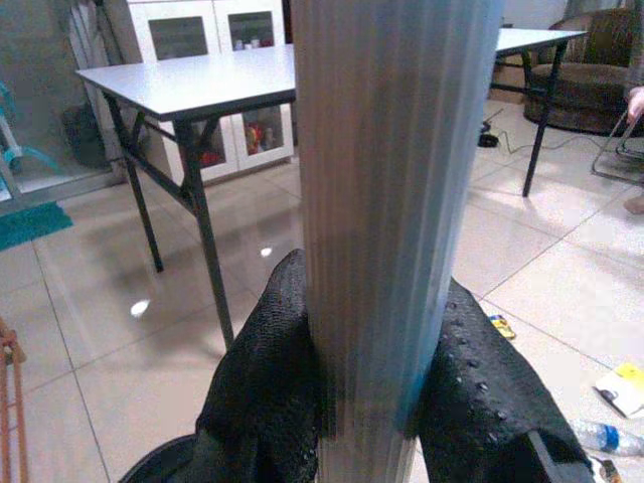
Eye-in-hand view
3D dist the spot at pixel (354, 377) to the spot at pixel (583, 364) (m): 1.250
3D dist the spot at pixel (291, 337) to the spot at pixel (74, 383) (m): 1.250
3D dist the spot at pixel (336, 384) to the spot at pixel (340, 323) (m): 0.014
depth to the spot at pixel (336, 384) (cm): 6.8
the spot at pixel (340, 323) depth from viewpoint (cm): 6.1
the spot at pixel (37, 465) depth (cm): 89.3
